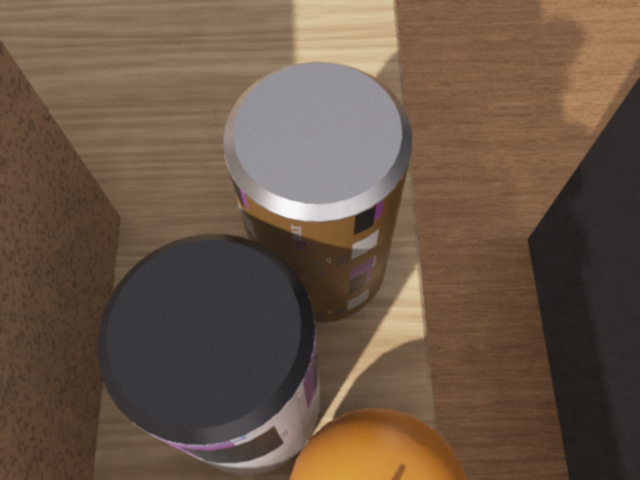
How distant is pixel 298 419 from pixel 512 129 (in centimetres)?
112.5

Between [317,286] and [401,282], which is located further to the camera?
[401,282]

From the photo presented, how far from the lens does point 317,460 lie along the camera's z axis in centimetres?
23.5

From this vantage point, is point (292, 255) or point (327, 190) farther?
point (292, 255)

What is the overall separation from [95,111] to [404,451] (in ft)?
0.86

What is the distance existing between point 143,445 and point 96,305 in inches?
2.71

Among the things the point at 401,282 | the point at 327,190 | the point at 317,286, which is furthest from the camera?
the point at 401,282

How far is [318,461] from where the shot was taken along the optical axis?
0.23 metres

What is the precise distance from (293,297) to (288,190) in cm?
3.7

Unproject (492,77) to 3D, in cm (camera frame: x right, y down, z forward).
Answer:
(35.4, -33.3, 129.2)

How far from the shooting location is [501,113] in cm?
125.5

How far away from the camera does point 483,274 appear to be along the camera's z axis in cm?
111.4

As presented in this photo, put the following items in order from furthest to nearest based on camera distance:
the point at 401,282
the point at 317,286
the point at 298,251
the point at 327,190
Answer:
the point at 401,282, the point at 317,286, the point at 298,251, the point at 327,190

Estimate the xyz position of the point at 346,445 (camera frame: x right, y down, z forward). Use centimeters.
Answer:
(1.0, 7.6, 23.3)

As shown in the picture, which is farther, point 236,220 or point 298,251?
point 236,220

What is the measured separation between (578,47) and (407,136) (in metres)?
1.27

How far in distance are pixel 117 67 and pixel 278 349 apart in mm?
265

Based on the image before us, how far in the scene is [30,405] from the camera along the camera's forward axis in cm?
22.8

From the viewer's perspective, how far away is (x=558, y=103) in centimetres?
126.3

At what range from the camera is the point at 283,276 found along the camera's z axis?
0.19m

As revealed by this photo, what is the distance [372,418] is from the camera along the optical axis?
0.796 ft

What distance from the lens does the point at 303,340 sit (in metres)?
0.19

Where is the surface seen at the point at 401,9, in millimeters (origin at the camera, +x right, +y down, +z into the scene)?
(177, -502, 1371)
